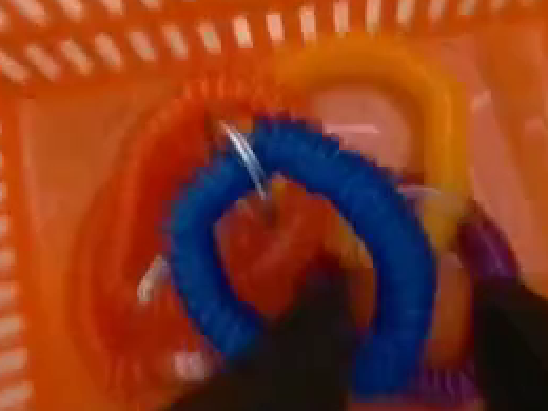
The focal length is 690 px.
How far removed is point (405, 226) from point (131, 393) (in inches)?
2.62

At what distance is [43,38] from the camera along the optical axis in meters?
0.138

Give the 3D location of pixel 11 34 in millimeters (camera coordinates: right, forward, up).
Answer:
(-50, 135, 33)

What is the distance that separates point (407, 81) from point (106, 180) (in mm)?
72

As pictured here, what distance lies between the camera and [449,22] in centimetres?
15.0

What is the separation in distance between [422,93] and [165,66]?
0.058 meters

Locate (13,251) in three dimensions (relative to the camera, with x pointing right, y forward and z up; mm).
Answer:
(-56, 156, -10)

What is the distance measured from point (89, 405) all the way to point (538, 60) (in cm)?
12.9

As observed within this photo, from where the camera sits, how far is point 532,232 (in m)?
0.151

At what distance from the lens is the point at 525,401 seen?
3.01 inches

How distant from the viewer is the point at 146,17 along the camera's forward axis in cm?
13.3

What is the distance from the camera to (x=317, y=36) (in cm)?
14.8

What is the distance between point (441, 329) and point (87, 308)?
2.85 inches

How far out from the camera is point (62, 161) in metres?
0.163

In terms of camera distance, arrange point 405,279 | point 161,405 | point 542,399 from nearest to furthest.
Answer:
point 542,399 → point 405,279 → point 161,405

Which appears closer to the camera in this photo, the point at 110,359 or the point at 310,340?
the point at 310,340

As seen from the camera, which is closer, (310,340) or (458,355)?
(310,340)

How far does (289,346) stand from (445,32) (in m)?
0.103

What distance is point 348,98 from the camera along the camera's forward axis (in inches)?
6.03

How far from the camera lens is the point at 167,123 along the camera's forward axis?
13.9 centimetres

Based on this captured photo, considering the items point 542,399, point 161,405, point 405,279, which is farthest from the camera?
point 161,405

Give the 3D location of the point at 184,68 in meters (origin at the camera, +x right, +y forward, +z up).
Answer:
(-0.020, 0.157, 0.031)

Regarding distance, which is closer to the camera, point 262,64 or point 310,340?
point 310,340
